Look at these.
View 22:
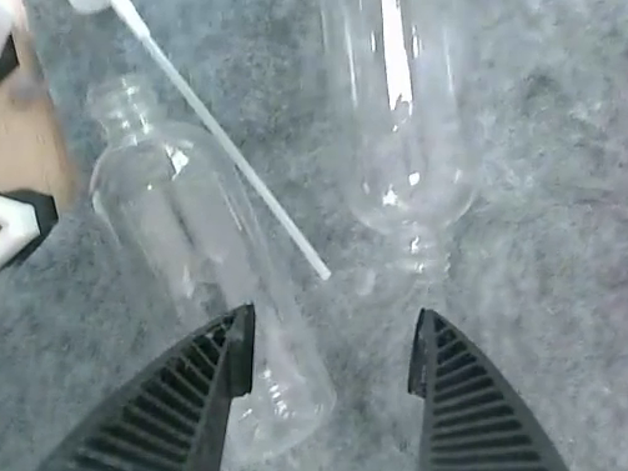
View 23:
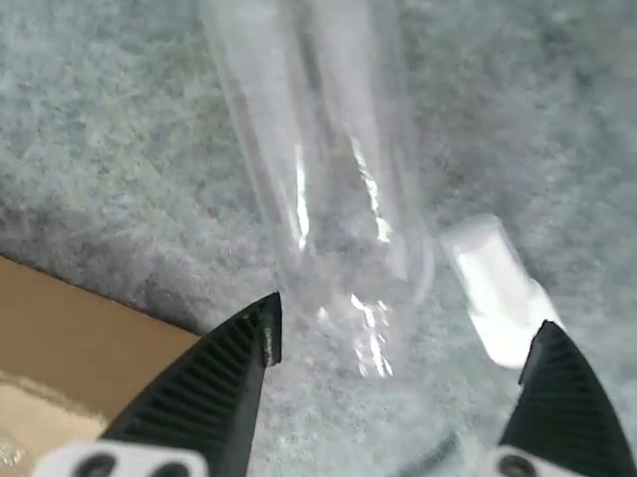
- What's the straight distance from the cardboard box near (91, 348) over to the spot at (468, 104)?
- 143 millimeters
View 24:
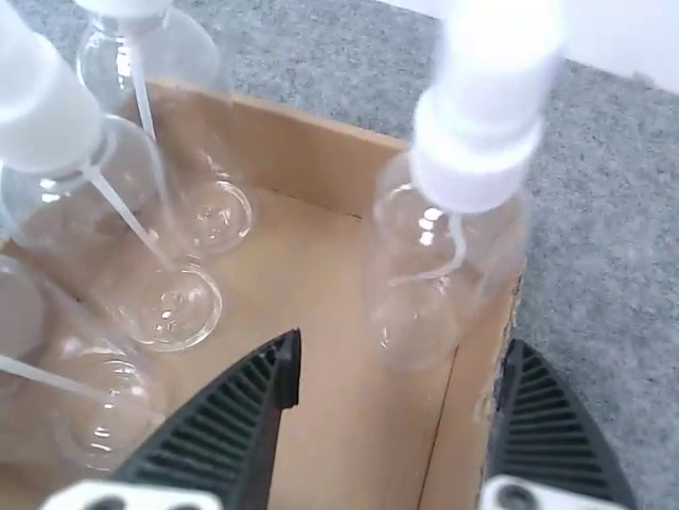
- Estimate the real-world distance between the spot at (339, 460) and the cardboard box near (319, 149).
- 116 millimeters
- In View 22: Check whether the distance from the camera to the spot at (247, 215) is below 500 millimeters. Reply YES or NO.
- YES
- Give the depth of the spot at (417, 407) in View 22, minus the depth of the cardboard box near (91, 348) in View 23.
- 51 millimeters
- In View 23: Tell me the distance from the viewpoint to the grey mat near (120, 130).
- 152 millimeters
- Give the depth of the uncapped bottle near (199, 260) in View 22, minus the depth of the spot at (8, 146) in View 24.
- 93 millimeters
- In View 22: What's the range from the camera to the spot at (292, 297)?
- 194 millimeters
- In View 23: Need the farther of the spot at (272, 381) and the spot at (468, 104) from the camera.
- the spot at (272, 381)
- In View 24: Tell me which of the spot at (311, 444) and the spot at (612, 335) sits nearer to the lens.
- the spot at (311, 444)
